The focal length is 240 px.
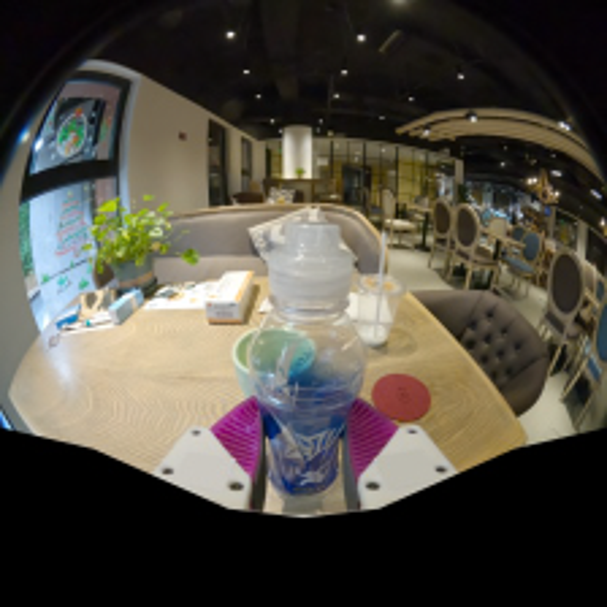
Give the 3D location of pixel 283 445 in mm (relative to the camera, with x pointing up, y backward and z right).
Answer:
(-73, -105, -11)

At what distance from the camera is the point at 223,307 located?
44.6 centimetres

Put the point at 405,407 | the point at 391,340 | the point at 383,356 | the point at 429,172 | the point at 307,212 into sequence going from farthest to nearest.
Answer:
the point at 429,172
the point at 307,212
the point at 391,340
the point at 383,356
the point at 405,407

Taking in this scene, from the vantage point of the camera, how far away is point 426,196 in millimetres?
5595

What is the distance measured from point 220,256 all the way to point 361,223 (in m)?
0.939

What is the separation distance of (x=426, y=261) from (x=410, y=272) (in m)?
0.780

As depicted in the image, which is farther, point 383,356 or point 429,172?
point 429,172

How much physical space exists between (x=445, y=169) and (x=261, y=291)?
7.303m

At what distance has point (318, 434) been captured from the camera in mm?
99

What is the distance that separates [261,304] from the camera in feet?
1.748

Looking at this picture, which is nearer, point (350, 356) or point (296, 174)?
point (350, 356)

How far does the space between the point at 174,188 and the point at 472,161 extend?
706.4 centimetres

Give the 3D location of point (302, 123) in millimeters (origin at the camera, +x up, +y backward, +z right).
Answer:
(3912, -4074, -63)

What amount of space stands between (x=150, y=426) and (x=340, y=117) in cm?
613.2

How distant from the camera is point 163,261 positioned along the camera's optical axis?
1.445m

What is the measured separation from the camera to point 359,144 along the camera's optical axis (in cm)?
504.0

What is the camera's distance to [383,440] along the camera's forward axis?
8.6cm

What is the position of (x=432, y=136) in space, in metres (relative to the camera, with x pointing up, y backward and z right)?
(3.981, -3.962, 3.063)

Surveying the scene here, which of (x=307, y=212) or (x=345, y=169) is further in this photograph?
(x=345, y=169)

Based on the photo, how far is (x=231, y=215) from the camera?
1.436 m

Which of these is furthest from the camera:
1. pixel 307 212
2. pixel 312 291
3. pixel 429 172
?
pixel 429 172

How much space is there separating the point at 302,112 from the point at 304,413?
5.638 meters

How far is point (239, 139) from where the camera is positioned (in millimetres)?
4118
